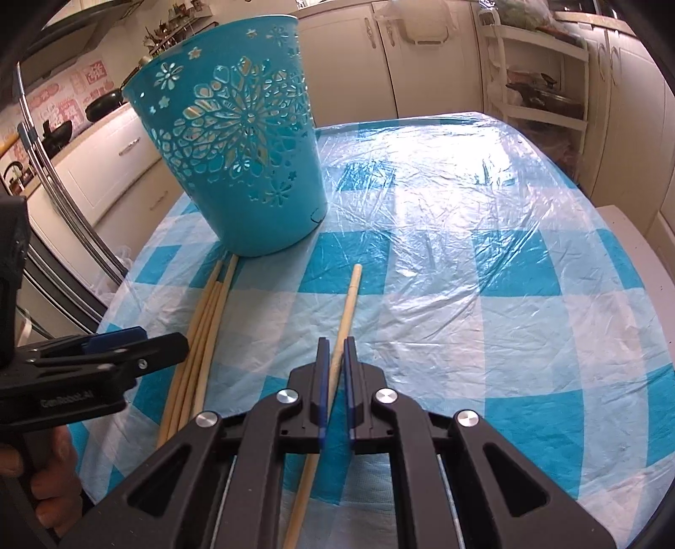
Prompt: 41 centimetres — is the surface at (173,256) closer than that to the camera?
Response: yep

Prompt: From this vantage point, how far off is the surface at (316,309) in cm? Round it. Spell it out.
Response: fifteen centimetres

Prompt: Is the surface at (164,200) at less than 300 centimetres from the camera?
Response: yep

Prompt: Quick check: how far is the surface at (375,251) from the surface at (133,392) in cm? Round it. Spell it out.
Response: twenty-one centimetres

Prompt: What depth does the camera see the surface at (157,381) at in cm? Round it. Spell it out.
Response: fourteen centimetres

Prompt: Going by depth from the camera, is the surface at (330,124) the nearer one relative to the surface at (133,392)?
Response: nope

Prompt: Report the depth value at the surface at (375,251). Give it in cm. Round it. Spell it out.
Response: seventeen centimetres

